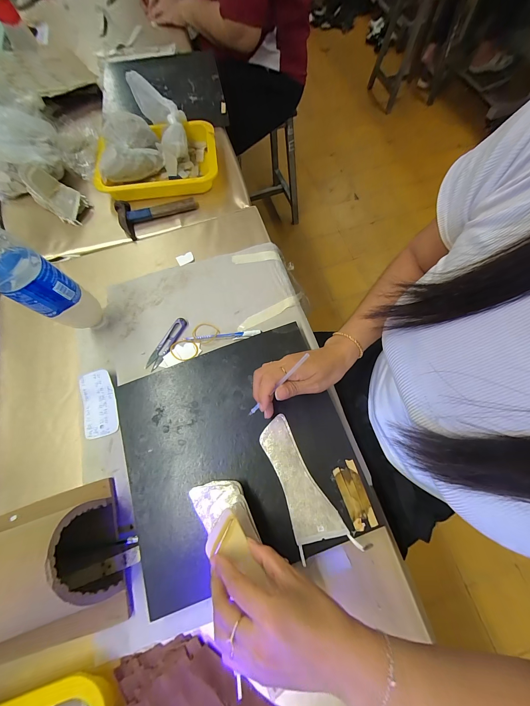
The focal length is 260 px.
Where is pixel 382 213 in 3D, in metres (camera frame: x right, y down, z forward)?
(0.653, -0.772, 1.462)

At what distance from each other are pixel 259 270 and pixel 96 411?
1.192ft

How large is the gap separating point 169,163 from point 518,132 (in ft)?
2.009

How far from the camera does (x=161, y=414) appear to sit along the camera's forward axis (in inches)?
15.50

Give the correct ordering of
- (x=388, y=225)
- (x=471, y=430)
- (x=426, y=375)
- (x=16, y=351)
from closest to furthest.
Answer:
(x=471, y=430)
(x=426, y=375)
(x=16, y=351)
(x=388, y=225)

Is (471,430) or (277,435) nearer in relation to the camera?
(471,430)

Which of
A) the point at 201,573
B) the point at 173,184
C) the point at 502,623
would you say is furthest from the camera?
the point at 502,623

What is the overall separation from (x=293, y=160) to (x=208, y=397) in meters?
1.255

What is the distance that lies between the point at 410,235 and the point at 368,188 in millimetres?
374

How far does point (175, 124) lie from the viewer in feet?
1.806

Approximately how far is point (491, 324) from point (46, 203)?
0.736 m

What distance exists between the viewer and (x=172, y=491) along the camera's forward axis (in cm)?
35.9

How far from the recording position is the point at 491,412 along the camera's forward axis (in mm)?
191

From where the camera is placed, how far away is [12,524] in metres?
0.358

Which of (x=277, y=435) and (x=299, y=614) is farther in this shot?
(x=277, y=435)

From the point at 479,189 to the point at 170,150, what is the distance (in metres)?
0.591

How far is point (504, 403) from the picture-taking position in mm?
184

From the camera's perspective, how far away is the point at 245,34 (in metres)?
0.720

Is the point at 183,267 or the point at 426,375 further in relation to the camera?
the point at 183,267

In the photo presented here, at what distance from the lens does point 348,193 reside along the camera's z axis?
150.7 cm

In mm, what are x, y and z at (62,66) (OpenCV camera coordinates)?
(-549, -777, 732)

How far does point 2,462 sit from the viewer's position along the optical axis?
15.78 inches

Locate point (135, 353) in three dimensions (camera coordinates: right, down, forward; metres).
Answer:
(-0.219, 0.002, 0.452)
